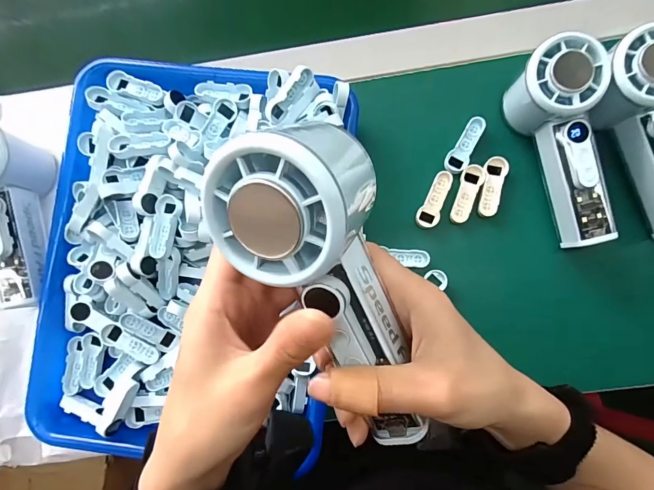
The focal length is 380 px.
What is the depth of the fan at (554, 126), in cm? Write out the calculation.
Edges: (557, 34), (565, 249)
Physical span: about 16.8 cm
Span in the image = sqrt((565 - 557)^2 + (249 - 34)^2) = 215 px
Distance = focal length * physical span / span in the image = 380 * 16.8 / 215 = 29.7 cm
